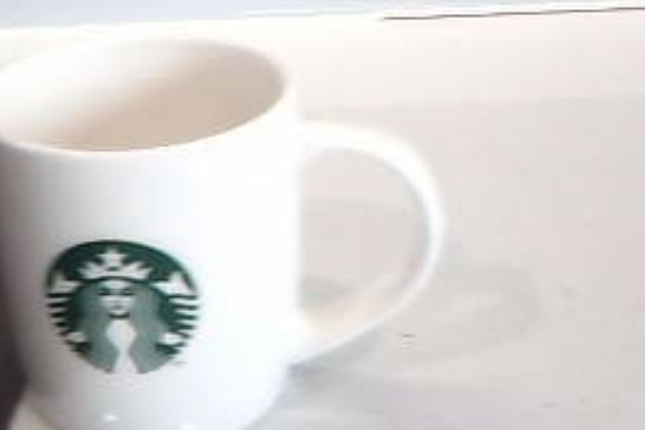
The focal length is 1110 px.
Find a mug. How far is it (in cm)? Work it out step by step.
Position in the image: (138, 235)
Edges: (4, 279), (434, 178)
Apparent size = sqrt((434 - 4)^2 + (279 - 178)^2) = 442 px
Physical size ≈ 11.6 cm
Depth = focal length * physical size / apparent size = 1110 * 11.6 / 442 = 29.1 cm
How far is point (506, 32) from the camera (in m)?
0.582
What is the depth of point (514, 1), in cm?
61.2
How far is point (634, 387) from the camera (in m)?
0.312
